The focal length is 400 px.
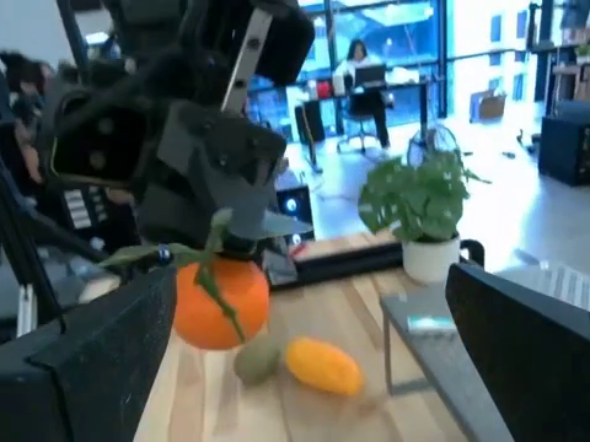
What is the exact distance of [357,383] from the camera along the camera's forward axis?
47.8cm

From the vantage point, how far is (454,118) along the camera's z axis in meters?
4.91

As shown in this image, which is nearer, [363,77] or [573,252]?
[573,252]

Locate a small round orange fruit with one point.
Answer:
(223, 300)

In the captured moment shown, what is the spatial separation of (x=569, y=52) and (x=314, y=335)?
422.1 centimetres

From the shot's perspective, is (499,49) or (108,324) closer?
(108,324)

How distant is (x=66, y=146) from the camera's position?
0.19 m

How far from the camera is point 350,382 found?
0.48m

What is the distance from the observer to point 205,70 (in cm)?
19.4

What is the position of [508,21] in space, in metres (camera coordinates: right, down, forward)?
(2.351, -2.203, 4.440)

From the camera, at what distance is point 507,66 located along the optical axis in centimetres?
461.9

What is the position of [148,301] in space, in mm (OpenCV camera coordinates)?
(-32, 17, 86)

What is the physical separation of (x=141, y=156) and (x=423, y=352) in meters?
0.29

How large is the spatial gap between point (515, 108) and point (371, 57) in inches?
68.98

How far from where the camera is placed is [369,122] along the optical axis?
4569 millimetres

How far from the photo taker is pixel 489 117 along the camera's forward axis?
4.79m

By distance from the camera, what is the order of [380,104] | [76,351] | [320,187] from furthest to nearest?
[380,104] → [320,187] → [76,351]

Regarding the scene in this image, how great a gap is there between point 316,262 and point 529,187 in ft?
10.12
